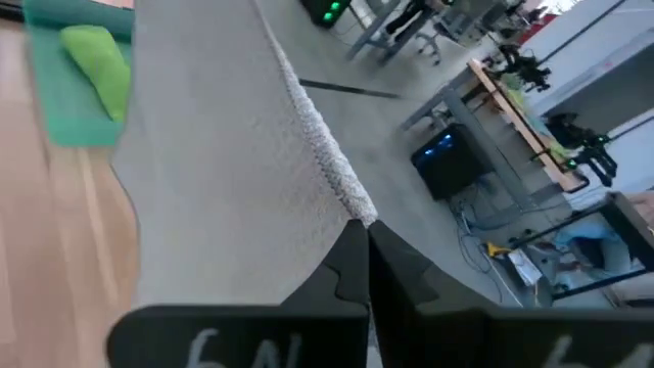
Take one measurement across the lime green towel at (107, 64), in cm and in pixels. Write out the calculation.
Physical size ≈ 6.3 cm
Opposite edges: (88, 78), (122, 55)
Size in the image = √((122 − 88)² + (78 − 55)²) = 41 px
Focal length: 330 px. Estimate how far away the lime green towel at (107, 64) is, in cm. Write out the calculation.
Depth = focal length × physical size / size in the image = 330 × 6.3 / 41 = 50.7 cm
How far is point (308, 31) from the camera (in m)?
3.129
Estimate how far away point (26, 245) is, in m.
0.379
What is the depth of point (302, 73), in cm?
266.2
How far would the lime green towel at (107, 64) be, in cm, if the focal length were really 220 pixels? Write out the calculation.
Depth = focal length × physical size / size in the image = 220 × 6.3 / 41 = 33.8 cm
